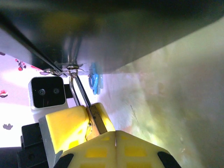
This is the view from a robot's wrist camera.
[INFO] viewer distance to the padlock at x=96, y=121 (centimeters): 10.7
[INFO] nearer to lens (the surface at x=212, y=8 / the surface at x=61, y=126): surface at x=212, y=8
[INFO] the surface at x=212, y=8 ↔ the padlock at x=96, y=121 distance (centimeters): 9.4
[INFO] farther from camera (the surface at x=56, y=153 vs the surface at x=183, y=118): surface at x=56, y=153
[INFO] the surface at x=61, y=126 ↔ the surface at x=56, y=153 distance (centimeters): 2.0
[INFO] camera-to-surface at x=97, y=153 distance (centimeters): 7.3
